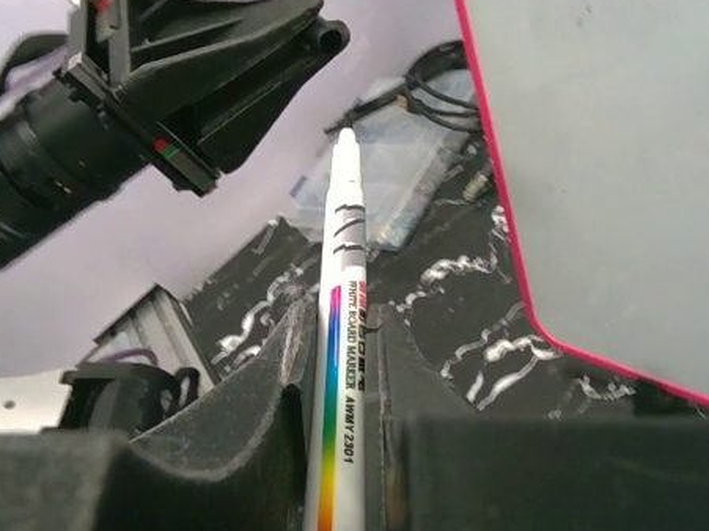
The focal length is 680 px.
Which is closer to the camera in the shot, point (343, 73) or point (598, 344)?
point (598, 344)

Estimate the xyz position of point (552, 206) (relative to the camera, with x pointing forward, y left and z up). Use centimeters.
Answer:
(37.6, -11.1, 3.3)

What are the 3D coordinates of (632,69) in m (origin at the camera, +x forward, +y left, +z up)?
(0.297, -0.125, 0.088)

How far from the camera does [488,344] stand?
49.6 cm

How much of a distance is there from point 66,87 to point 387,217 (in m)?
0.38

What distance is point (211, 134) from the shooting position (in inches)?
10.96

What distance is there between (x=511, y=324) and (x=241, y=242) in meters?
0.38

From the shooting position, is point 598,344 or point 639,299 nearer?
point 639,299

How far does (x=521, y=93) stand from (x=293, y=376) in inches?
11.29

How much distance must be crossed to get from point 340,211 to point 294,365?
0.07m

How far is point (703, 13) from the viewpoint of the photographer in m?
0.26

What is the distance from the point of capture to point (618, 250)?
35.8 cm

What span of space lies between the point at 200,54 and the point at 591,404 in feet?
1.03

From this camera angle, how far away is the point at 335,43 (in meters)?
0.27

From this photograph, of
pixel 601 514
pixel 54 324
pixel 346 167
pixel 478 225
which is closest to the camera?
pixel 601 514

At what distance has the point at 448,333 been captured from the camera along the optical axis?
0.52m

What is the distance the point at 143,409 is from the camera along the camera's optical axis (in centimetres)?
46.5

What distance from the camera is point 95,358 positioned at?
30.57 inches

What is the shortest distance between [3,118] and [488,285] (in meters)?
0.36

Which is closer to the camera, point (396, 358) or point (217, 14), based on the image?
point (396, 358)

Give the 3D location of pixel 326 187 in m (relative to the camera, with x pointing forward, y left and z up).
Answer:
(0.668, 0.027, 0.077)

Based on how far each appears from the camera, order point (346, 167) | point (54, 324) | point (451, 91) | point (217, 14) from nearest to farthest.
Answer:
point (346, 167), point (217, 14), point (451, 91), point (54, 324)

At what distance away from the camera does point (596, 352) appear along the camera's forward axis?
41.3 cm
